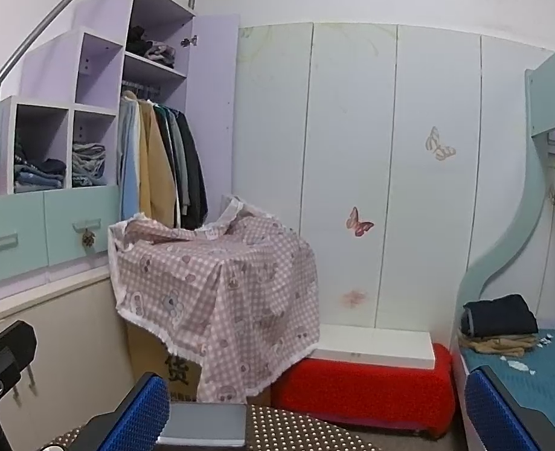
From where the picture was taken, the point at (258, 262) is about 126 cm away.
From where the picture was taken, the point at (210, 48) is about 176 cm away.
From where the picture was taken, the point at (26, 91) is about 120 cm away.
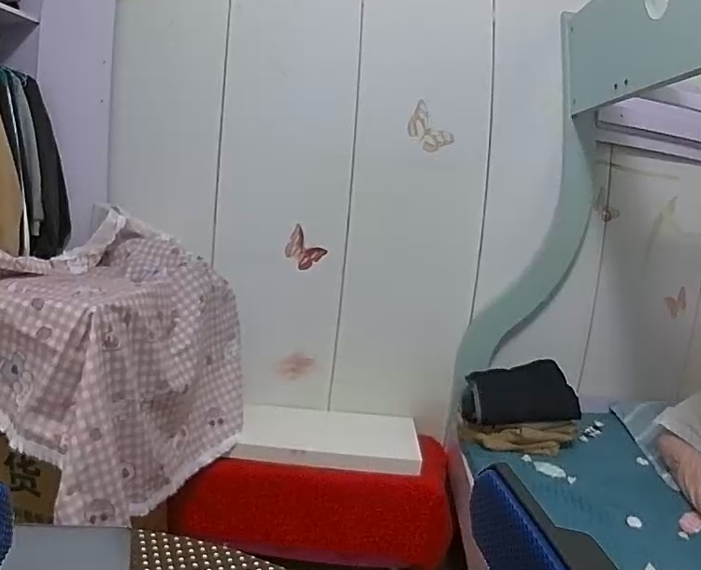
From where the picture was taken, the point at (35, 290) is about 111 cm away.
From where the picture was taken, the point at (87, 559) is about 39 cm away.
From where the picture was taken, the point at (486, 95) is about 164 cm away.
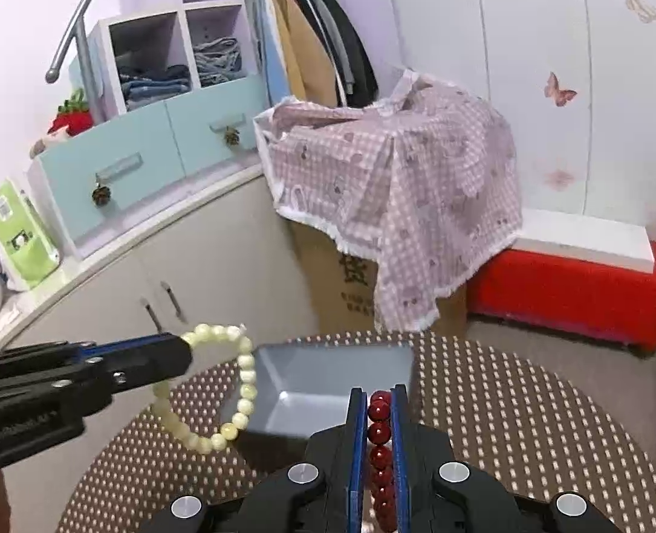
From where the picture was taken, the point at (538, 192) is about 133 cm away.
From where the picture was taken, the point at (645, 150) is about 96 cm away.
From where the picture was taken, the point at (225, 159) is about 111 cm away.
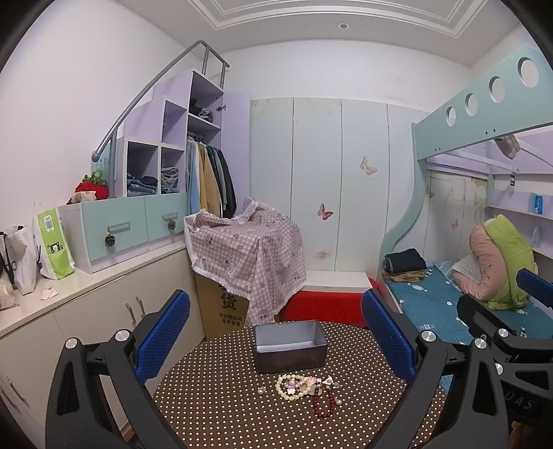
From where the picture was taken, the point at (357, 127) is about 151 cm away.
From where the picture was taken, the point at (233, 109) is about 162 cm away.
From where the picture was taken, the point at (187, 335) is about 114 cm away.
